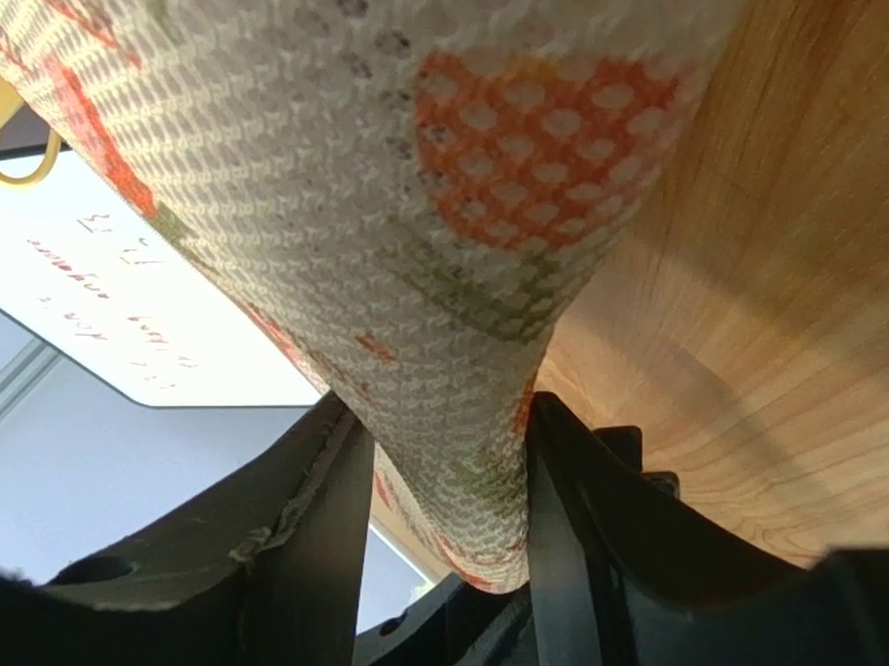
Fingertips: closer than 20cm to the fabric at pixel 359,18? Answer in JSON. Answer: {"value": true}
